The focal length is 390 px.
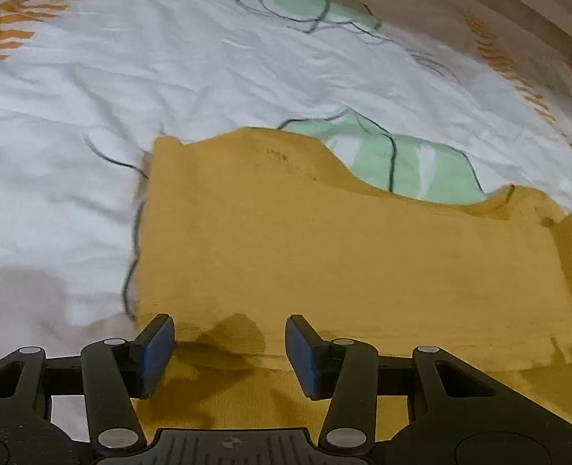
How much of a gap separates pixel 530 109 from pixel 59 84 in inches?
23.78

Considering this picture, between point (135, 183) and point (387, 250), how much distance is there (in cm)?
15.5

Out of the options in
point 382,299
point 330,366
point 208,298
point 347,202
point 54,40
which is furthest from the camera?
point 54,40

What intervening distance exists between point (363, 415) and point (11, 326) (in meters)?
0.15

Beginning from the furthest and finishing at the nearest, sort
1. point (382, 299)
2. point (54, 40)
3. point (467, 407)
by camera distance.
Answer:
point (54, 40) > point (382, 299) > point (467, 407)

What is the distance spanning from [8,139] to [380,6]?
67.6 centimetres

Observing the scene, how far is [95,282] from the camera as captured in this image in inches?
6.50

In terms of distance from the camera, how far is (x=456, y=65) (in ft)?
1.74

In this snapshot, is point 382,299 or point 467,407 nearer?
point 467,407

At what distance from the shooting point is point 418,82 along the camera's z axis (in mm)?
411

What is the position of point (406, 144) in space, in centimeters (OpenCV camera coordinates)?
(9.5, -6.8, 28.5)

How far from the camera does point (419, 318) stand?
19.7cm

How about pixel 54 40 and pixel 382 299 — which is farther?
pixel 54 40

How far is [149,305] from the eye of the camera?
0.16 meters

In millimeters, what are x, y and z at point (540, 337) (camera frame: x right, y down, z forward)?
(174, 68, 211)

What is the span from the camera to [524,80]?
60.7cm

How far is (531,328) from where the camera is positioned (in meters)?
0.21

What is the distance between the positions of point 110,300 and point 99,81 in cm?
20.5

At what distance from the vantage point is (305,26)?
46.9cm

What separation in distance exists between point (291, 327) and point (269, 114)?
0.21m

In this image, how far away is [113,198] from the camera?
203 mm

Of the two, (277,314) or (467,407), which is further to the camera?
(277,314)

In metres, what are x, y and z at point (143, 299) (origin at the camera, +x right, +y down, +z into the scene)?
(-0.061, 0.029, 0.158)
